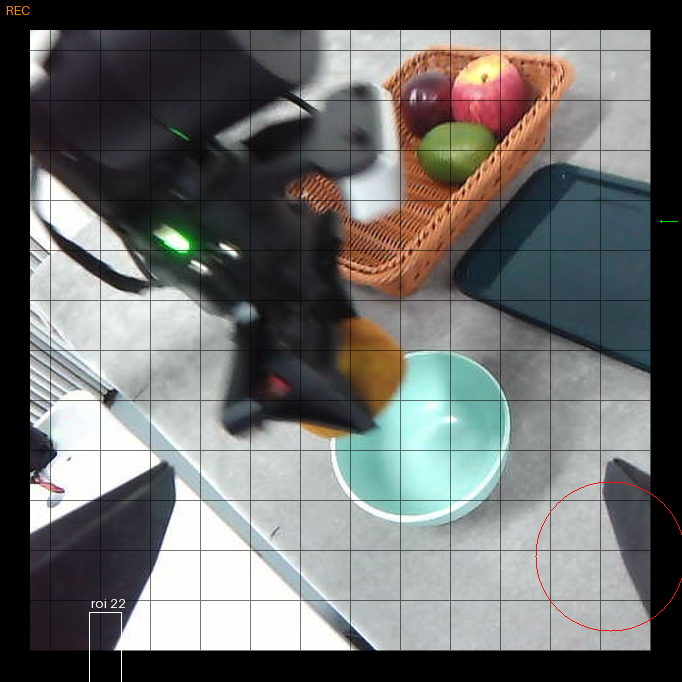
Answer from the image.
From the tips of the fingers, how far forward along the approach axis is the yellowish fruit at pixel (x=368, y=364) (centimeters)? 17.2cm
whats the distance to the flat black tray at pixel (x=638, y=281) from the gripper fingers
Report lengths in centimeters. 37.7cm
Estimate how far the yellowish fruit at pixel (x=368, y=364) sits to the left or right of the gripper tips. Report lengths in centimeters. left 1.2cm
